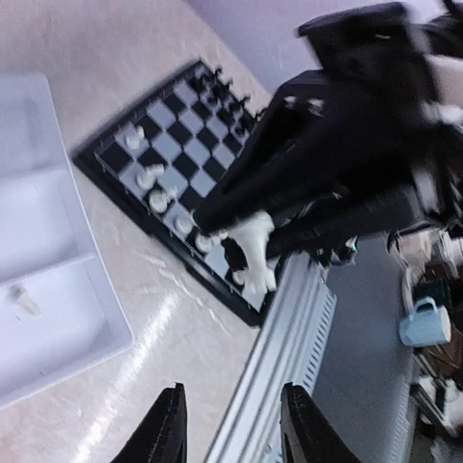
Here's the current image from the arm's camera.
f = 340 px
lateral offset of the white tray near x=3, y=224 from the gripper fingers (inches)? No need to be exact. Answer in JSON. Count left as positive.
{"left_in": 8}
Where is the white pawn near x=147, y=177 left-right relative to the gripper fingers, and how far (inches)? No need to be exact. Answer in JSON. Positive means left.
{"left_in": 3}
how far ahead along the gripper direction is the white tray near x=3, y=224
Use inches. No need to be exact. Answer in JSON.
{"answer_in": 6}
